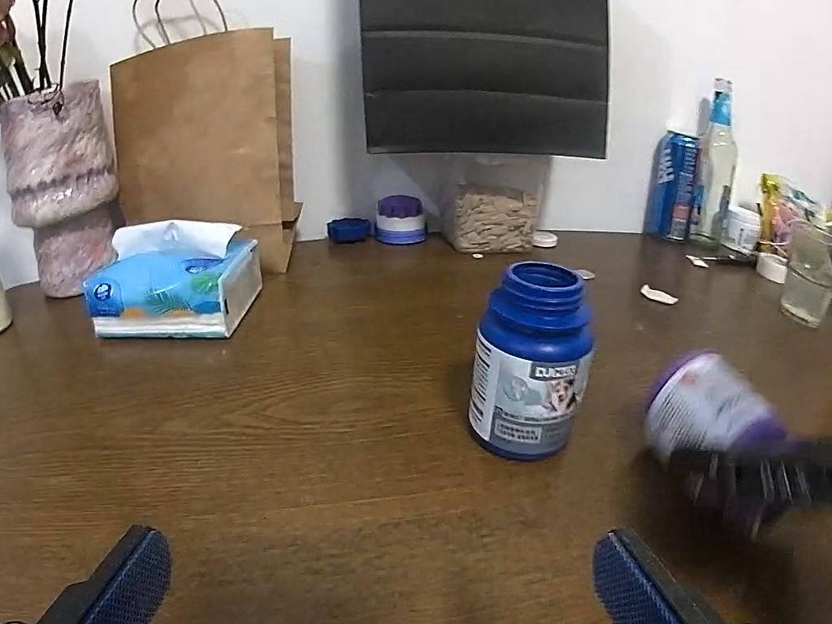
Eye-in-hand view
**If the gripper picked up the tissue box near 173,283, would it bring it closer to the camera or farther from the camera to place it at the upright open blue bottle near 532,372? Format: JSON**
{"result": "closer"}

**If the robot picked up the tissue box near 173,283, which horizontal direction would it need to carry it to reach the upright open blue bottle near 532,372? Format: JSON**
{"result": "right"}

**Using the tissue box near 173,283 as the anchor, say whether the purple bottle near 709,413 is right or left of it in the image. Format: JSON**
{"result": "right"}

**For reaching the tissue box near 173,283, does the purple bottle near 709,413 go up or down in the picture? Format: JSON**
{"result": "up"}

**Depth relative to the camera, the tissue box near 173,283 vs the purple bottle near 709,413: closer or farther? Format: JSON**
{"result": "farther"}

